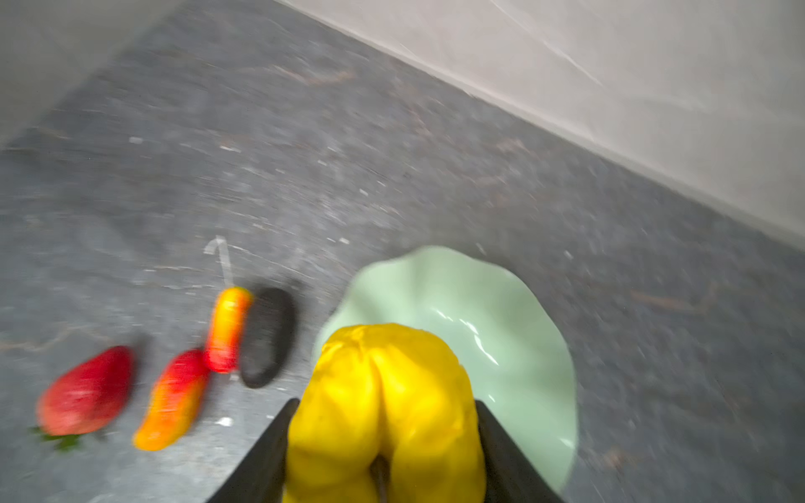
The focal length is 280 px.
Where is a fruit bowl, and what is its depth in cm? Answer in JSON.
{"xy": [448, 294], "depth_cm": 30.0}
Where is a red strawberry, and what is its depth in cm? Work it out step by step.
Position in the image: (85, 399)
Endpoints: (74, 368), (106, 424)
Apparent size = √((106 − 74)² + (424 − 368)²) = 64 px
True size ≈ 5.8 cm
Distance from the camera = focal length × true size / apparent size = 280 × 5.8 / 64 = 25.4 cm
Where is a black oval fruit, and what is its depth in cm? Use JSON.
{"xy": [266, 339], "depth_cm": 27.2}
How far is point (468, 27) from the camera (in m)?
0.386
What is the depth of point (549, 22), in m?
0.338
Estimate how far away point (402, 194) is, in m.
0.373
